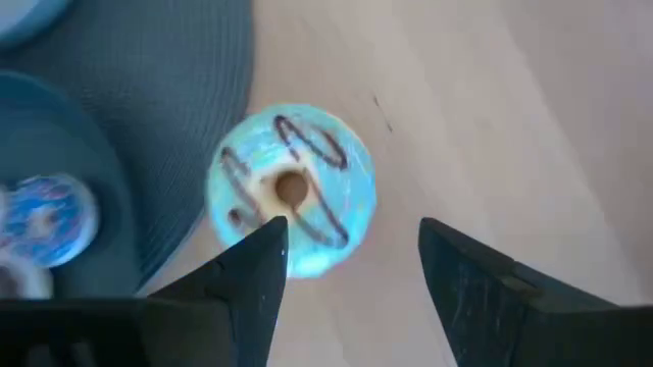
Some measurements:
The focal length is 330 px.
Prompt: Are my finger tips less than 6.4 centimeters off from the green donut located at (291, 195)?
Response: Yes.

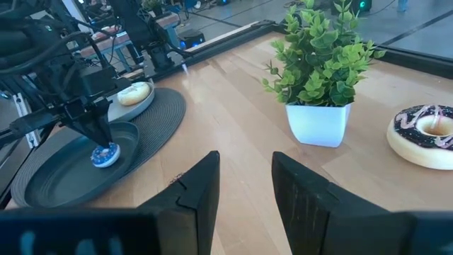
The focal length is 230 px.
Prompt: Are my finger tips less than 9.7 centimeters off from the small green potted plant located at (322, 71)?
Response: No.

